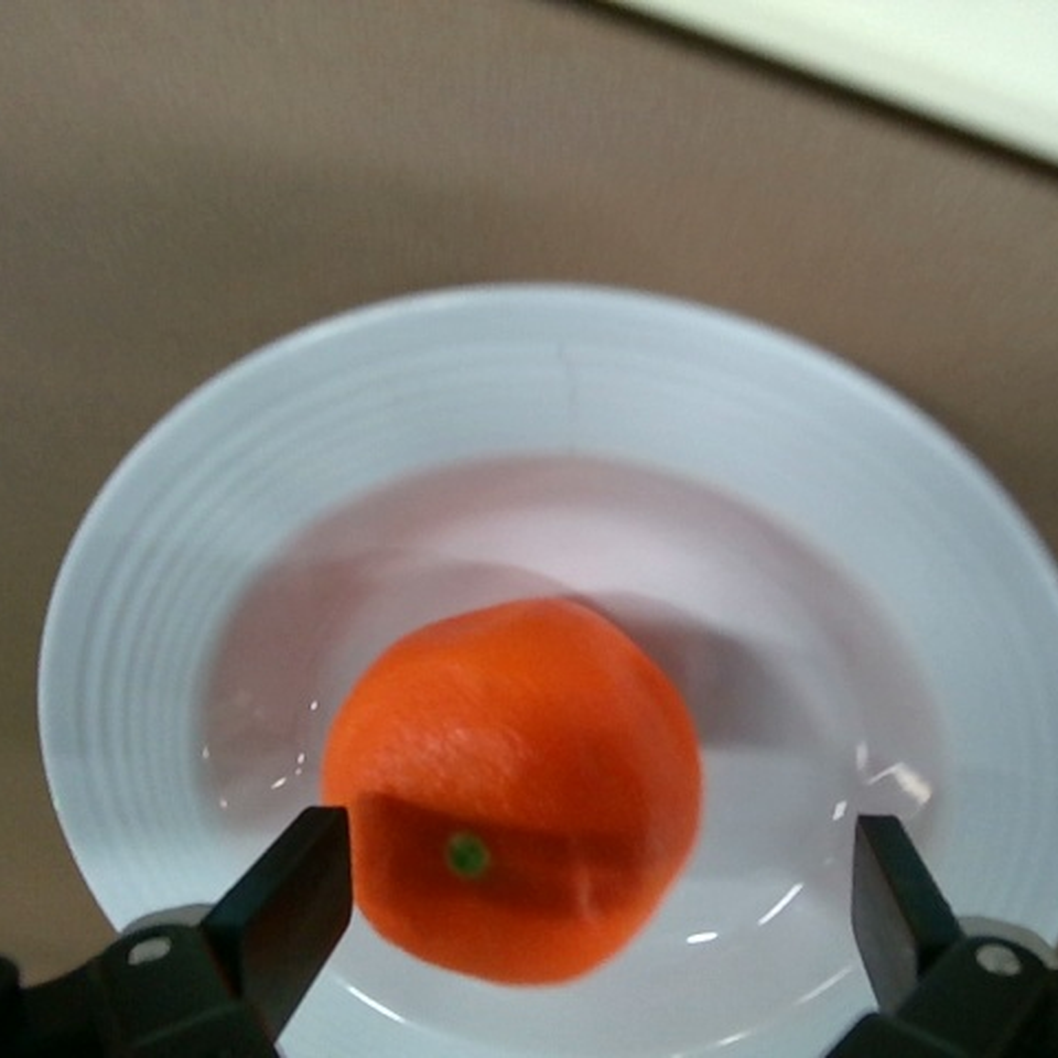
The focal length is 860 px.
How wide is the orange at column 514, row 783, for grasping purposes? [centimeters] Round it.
7 cm.

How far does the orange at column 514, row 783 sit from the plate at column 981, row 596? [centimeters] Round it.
9 cm.

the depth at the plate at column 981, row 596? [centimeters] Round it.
16 cm.

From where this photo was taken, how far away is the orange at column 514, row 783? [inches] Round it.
6 in.

